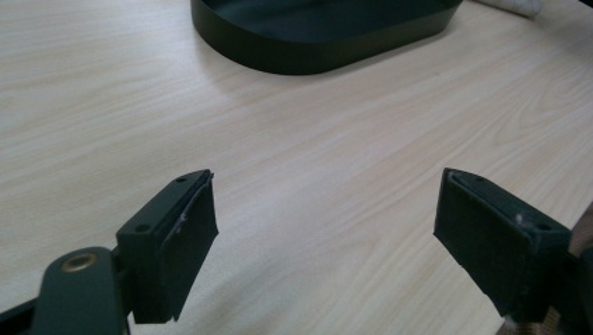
Q: Distance from camera: which is greater, the surface at <34, 275> or the surface at <6, 158>?
A: surface at <6, 158>
Q: Camera distance of the surface at <158, 226>? Report lengths in centimetres. Leave out the unit.
A: 6.7
Q: i need the depth for the surface at <186, 23>
Report lengths in centimetres. Leave out the unit.
A: 24.2
Q: is the surface at <365, 154> further away than 10 centimetres from cam
(yes/no)
A: Yes.
Q: i need the depth for the surface at <389, 316>
Report lengths in centimetres. Leave out the unit.
A: 14.8
